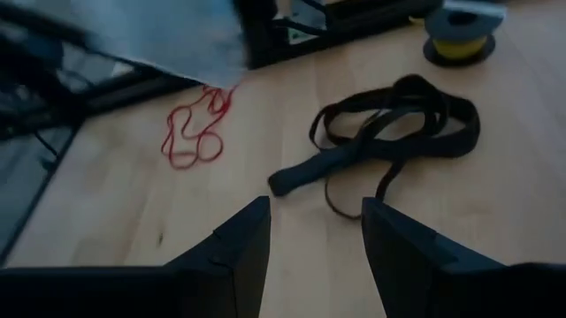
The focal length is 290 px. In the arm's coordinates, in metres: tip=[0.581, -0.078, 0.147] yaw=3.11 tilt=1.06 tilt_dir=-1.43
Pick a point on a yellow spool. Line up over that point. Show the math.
Yellow spool: pixel (460, 36)
Going straight down, the gripper lands at: (356, 296)
Offset right in the picture ≈ 0.140 m
Offset up in the picture ≈ 0.216 m
Picture right, in the arm's axes = (cos(yaw), sin(yaw)) = (cos(3.11), sin(3.11)) = (-1.000, 0.032)
Picture up, in the arm's axes = (-sin(yaw), cos(yaw)) = (-0.032, -1.000)
Move = offset right × picture right + offset up × picture up = 0.140 × (-1.000, 0.032) + 0.216 × (-0.032, -1.000) = (-0.147, -0.212) m
Goal = tip + move = (0.581, -0.078) + (-0.147, -0.212) = (0.434, -0.290) m
Length of the move = √((-0.147)² + (-0.212)²) = 0.258 m
Lined up already (within 0.02 m)? 0.258 ≥ 0.02, so no
